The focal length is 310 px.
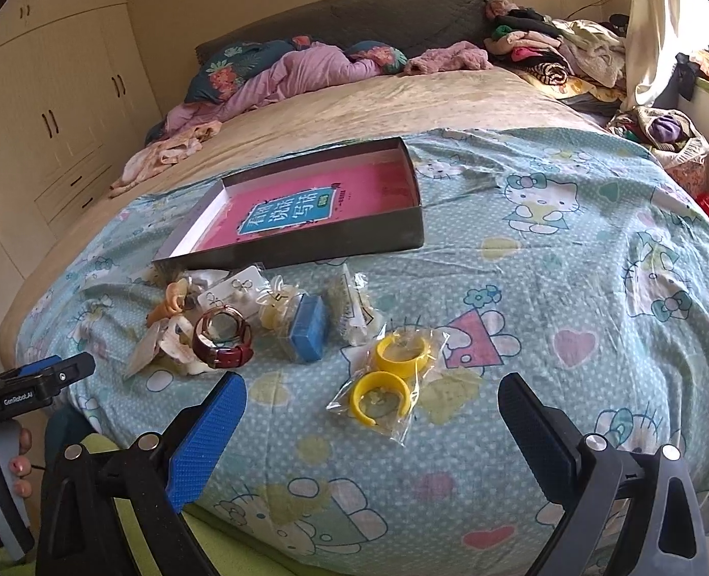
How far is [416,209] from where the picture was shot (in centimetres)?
25.2

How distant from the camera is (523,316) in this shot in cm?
19.8

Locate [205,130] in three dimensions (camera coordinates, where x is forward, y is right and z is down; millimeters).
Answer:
(1075, -631, -652)

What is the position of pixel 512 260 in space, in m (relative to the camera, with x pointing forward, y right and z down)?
(0.236, 0.131, -0.024)

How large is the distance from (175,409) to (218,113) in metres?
1.562

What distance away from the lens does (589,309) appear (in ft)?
0.596

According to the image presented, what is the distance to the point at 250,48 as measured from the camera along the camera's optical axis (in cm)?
124.2

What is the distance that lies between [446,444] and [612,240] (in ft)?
0.792

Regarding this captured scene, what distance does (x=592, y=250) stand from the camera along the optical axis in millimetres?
219

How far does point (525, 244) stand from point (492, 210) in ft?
0.199

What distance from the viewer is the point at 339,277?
0.255 meters

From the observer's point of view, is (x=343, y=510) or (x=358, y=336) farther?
(x=358, y=336)

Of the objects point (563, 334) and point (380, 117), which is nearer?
point (563, 334)

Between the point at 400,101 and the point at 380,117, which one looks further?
the point at 400,101

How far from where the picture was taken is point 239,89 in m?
1.268

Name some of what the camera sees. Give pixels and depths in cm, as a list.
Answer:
- small blue block [307,334]: 20.7 cm
- bed [578,260]: 21.8 cm
- shiny dark red strap [222,338]: 25.8 cm

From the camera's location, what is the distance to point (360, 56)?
1.261 meters

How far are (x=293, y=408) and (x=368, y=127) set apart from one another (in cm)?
60.2
